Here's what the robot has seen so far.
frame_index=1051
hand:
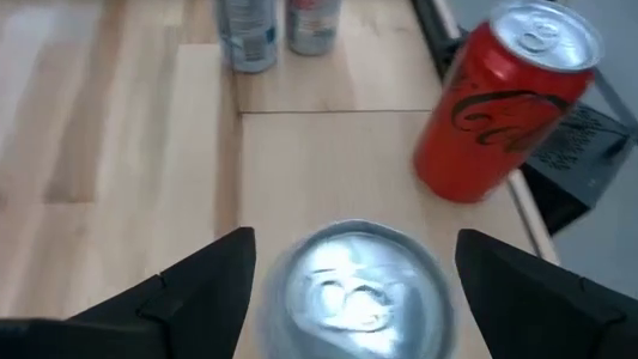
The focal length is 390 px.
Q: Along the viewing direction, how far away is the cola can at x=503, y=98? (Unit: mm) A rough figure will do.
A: roughly 189 millimeters
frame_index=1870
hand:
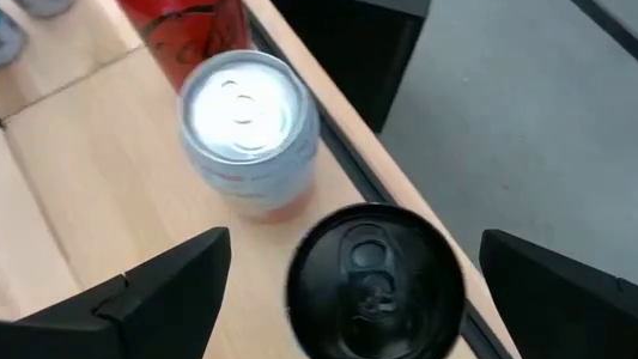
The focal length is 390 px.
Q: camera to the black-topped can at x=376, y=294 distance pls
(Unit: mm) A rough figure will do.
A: roughly 117 millimeters
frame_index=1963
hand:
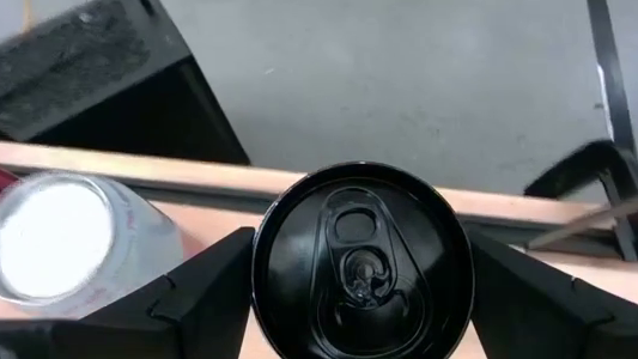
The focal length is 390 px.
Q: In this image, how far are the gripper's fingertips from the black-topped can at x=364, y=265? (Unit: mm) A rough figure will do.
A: roughly 12 millimeters
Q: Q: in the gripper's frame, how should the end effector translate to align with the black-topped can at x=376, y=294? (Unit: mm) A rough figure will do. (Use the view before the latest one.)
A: right by 6 millimeters, down by 18 millimeters
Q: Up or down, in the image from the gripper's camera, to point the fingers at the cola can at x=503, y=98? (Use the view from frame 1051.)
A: up
